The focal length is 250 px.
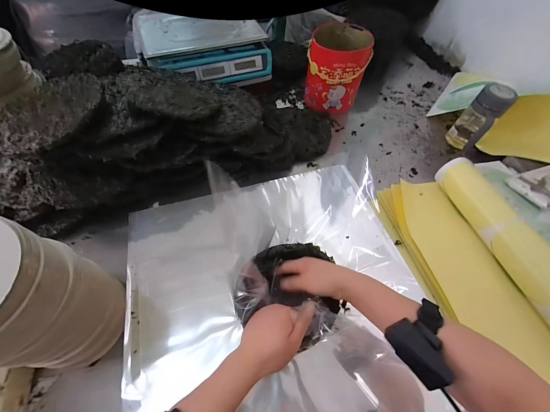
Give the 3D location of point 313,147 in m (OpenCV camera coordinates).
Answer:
(0.104, -0.158, 0.671)

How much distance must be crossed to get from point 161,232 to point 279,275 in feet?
0.94

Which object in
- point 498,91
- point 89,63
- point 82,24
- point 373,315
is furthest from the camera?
point 82,24

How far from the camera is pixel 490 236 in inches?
21.03

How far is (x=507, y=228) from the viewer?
0.51 m

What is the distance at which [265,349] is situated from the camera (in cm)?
32.1

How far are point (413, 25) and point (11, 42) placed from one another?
1385 mm

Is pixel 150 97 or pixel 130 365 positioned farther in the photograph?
pixel 150 97

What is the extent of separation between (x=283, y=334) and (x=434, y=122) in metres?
0.82

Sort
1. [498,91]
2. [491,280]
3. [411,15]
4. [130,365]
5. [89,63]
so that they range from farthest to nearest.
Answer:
[411,15] > [89,63] > [498,91] > [491,280] > [130,365]

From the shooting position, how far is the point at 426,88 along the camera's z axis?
90.3 cm

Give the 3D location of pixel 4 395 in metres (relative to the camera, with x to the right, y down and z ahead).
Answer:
(-0.383, 0.269, 0.351)

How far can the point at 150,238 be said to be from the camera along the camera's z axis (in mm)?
530

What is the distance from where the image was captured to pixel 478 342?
0.29 metres

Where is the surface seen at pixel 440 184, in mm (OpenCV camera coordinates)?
(412, -53, 617)

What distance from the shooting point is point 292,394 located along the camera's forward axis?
0.43 metres

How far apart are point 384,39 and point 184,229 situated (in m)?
0.89

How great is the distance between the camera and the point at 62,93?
18.33 inches

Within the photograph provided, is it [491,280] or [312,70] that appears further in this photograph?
[312,70]

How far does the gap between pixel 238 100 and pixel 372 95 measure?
1.795ft

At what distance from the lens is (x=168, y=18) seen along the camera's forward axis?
716mm

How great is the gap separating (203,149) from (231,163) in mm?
84

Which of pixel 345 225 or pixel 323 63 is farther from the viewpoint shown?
pixel 323 63
